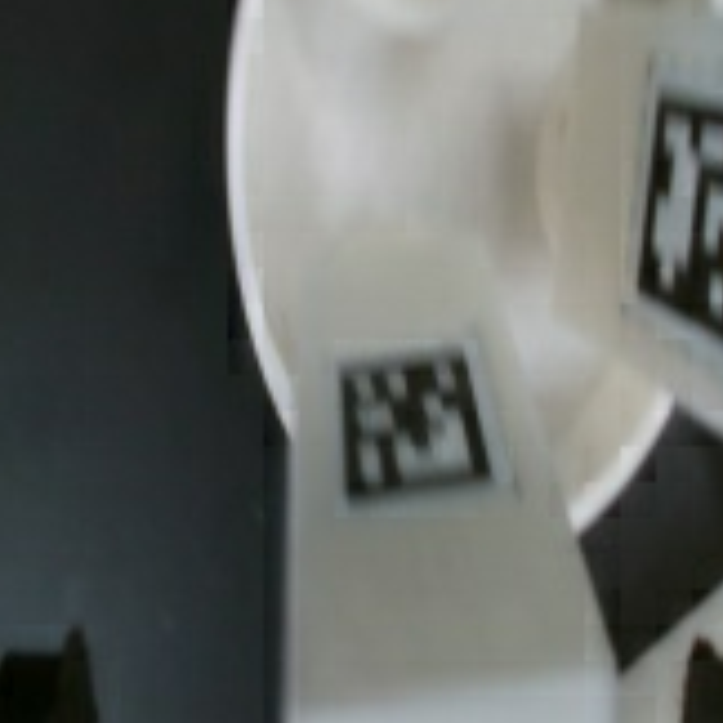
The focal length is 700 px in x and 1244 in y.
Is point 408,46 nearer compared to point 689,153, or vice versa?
point 689,153

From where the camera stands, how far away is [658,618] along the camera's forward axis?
19.0 cm

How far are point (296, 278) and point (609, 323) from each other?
6.8 centimetres

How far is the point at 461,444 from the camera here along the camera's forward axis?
10.5 centimetres

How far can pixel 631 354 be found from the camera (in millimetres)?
129

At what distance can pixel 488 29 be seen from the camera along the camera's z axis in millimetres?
163

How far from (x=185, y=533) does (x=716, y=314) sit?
12.0cm

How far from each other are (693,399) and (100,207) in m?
0.125

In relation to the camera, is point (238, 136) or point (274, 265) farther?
point (274, 265)

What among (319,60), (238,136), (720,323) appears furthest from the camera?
(319,60)

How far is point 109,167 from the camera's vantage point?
0.160 metres

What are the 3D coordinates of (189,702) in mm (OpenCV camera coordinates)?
(-44, 49, 180)

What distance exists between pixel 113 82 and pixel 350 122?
5.4 cm

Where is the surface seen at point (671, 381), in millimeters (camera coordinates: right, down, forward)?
(52, 2, 120)

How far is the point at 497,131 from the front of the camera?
6.55 inches

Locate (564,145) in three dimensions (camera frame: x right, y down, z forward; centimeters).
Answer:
(4.6, -2.8, 16.2)

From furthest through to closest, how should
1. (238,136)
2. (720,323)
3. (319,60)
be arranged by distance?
(319,60)
(238,136)
(720,323)

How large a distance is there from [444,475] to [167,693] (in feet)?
0.347

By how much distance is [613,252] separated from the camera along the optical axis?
0.439 ft

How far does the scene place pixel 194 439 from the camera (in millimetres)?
171

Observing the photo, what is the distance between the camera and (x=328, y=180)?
0.536 ft

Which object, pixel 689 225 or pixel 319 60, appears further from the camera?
pixel 319 60

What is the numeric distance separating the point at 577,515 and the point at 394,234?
2.10 inches
